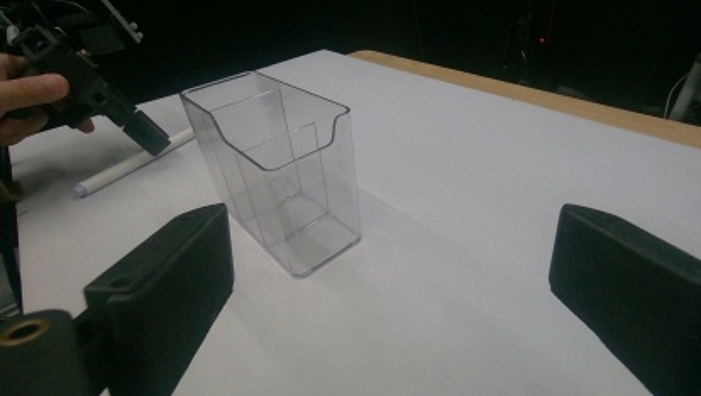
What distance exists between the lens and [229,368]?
0.199 meters

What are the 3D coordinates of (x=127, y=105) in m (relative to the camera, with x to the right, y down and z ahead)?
(-0.217, -0.090, 0.358)

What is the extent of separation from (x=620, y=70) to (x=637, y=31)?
0.174 metres

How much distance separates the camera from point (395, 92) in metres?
0.507

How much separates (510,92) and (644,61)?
63.33 inches

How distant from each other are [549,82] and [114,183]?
235.3cm

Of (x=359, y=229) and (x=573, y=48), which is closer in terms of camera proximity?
(x=359, y=229)

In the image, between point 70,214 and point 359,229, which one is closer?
point 359,229

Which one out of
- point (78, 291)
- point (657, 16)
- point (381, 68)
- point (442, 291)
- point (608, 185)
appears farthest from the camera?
point (657, 16)

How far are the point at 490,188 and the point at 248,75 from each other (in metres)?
0.219

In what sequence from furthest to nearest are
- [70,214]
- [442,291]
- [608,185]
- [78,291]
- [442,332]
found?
[70,214] > [608,185] > [78,291] > [442,291] > [442,332]

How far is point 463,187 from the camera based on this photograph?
31.8 centimetres

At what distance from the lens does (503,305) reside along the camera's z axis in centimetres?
21.9

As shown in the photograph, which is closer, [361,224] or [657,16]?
[361,224]

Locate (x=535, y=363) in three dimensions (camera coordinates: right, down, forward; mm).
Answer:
(96, 85, 189)

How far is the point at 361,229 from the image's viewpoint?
11.21 inches

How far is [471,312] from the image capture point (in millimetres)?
217

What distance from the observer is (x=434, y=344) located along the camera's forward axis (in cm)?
20.2

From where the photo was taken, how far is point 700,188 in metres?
0.290

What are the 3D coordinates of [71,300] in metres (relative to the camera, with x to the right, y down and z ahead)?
(-0.187, 0.069, 0.247)

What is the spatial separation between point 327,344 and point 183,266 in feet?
0.508

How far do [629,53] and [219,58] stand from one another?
1823 mm

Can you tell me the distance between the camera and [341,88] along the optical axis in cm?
53.8
